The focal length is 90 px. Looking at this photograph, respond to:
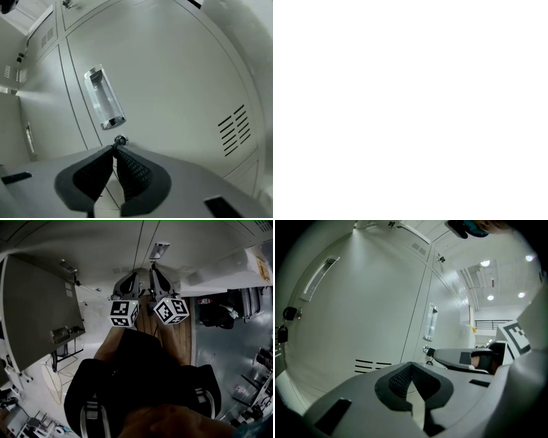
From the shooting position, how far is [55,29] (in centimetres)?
16.3

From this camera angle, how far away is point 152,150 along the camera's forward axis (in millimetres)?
134

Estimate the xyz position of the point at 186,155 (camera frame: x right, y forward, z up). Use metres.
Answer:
(0.075, 0.128, -0.069)

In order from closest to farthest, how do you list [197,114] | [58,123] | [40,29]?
1. [197,114]
2. [58,123]
3. [40,29]

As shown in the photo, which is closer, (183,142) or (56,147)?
(183,142)

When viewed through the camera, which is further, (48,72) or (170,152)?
(48,72)

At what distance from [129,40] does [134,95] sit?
0.318ft

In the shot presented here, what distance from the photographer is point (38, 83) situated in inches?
6.48

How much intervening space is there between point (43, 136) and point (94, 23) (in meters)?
0.31

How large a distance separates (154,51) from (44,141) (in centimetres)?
31.0

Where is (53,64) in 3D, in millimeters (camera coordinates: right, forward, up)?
(-200, 157, 111)

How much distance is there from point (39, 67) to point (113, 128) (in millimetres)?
296

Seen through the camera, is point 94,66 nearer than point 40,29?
Yes

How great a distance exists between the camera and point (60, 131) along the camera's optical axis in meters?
0.15

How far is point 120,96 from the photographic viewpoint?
139mm

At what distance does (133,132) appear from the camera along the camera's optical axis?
13.6 centimetres

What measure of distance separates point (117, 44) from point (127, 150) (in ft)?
0.55

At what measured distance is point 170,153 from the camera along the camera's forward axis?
0.13 m

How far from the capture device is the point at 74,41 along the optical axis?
0.15m

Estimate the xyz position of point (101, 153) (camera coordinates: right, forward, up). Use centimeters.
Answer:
(-3.4, 8.5, -4.6)

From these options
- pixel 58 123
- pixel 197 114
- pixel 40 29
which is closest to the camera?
pixel 197 114

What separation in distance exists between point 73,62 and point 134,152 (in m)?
0.20

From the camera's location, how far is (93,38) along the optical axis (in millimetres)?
145
